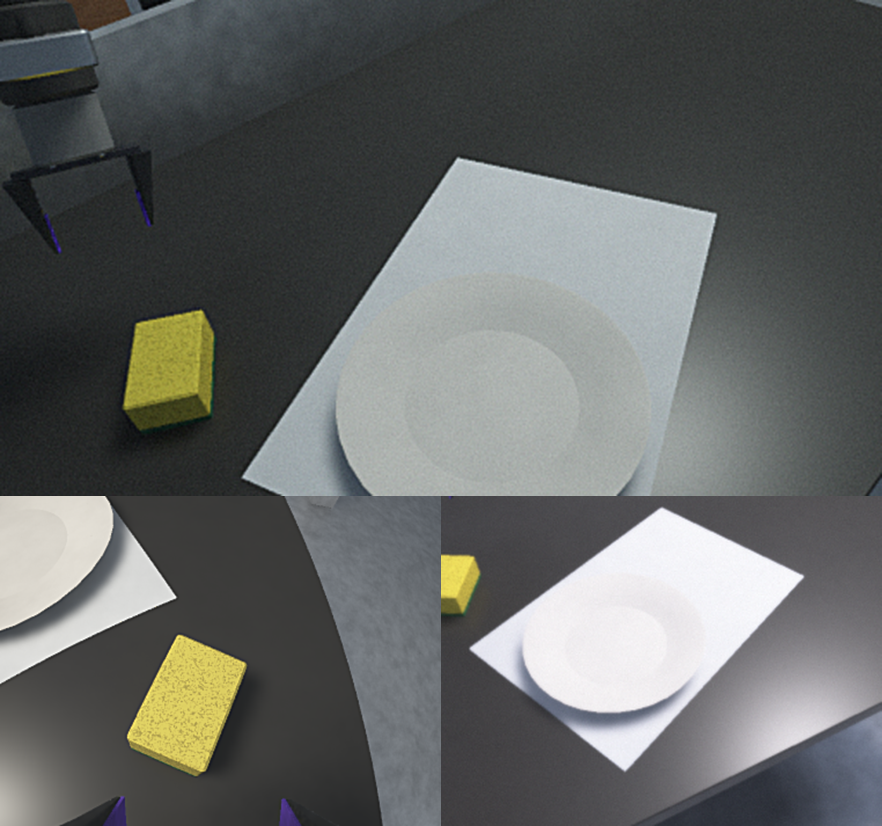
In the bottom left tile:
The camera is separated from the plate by 11.2 in.
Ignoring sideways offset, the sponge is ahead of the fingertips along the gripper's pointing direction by 3.8 in.
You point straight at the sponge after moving 0.5 in left and 1.4 in up.
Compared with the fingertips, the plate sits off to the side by 8.3 in left.
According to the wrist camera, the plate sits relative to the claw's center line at 7.5 in up.
